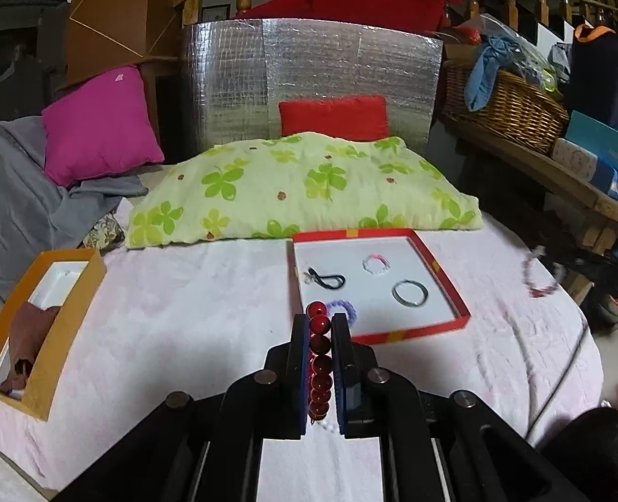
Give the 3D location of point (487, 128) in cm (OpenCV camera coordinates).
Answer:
(56.1, -38.6, 70.2)

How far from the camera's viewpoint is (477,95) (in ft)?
2.06

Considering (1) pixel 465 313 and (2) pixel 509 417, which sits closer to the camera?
(2) pixel 509 417

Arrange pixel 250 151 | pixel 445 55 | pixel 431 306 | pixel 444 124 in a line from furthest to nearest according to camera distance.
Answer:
pixel 444 124 → pixel 445 55 → pixel 250 151 → pixel 431 306

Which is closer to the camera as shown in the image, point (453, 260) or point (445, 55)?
point (453, 260)

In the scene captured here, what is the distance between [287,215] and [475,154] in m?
1.05

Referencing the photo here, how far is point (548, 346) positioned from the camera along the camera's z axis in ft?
1.19

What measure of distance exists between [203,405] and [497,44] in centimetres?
98.4

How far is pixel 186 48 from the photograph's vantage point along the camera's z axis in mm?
814

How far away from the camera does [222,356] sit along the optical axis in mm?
366

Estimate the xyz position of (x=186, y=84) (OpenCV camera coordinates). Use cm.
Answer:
(-48.7, -65.5, 90.2)

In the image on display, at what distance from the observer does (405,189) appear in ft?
2.04

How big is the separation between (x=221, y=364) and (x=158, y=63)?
0.99m

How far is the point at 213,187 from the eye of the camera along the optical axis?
584 millimetres

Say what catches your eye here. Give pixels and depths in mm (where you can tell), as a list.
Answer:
- orange box [51, 339]
- grey bangle [410, 292]
- red-rimmed tray [449, 290]: 462 mm
- pink-white bead ring [375, 264]
- green clover pillow [302, 189]: 601 mm
- dark red bead bracelet [319, 361]

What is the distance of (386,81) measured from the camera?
3.102ft

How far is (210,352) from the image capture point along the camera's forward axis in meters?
0.37

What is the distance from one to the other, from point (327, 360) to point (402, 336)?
316 mm
